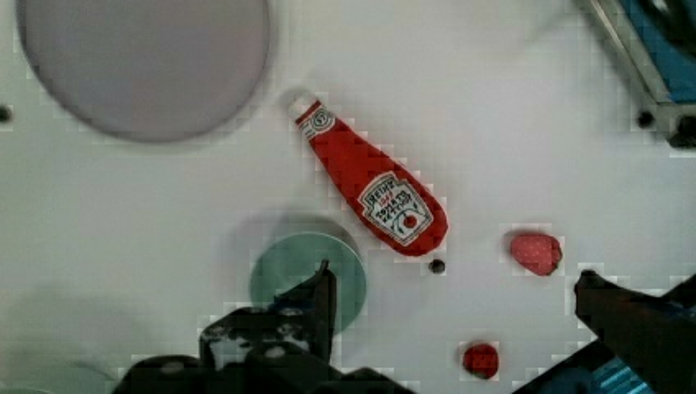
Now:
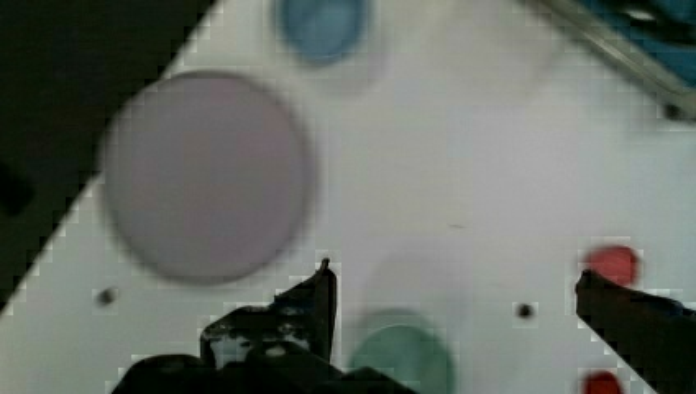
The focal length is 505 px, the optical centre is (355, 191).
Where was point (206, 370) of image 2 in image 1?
on the gripper
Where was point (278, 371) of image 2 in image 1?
on the gripper
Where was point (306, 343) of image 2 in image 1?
on the gripper
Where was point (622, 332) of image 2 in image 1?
on the gripper
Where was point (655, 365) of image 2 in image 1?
on the gripper
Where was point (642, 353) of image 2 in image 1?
on the gripper
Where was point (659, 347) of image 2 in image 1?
on the gripper
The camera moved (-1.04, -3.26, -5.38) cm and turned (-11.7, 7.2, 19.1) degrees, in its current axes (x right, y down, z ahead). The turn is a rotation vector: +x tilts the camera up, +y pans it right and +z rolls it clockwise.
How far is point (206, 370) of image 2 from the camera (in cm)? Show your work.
In image 1: it moves with the camera, so can't triangulate
Depth ≈ 9.7 cm
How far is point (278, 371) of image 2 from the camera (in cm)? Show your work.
In image 1: it moves with the camera, so can't triangulate
Depth ≈ 9.5 cm
